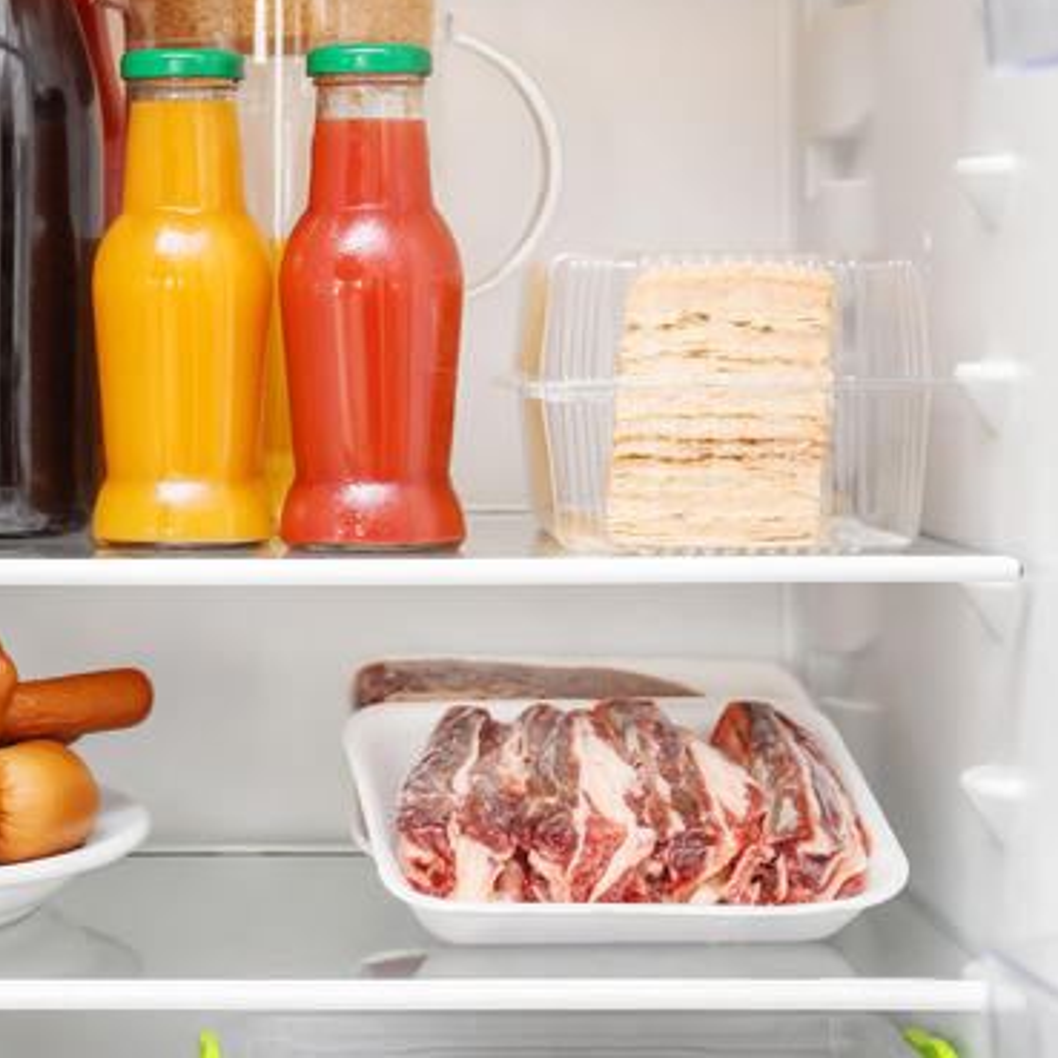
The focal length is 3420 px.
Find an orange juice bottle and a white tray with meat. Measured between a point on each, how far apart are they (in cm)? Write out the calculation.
Orange juice bottle: at (184, 316), depth ≈ 117.5 cm
White tray with meat: at (623, 818), depth ≈ 117.2 cm
Gap across the image ≈ 22.9 cm
Depth gap = 117.5 − 117.2 = 0.3 cm
Total distance = √(gap across the image² + depth gap²) = √(22.9² + 0.3²) = 22.9 cm
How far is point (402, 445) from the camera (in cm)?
118.4
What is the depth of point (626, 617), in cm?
139.3
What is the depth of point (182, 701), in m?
1.389
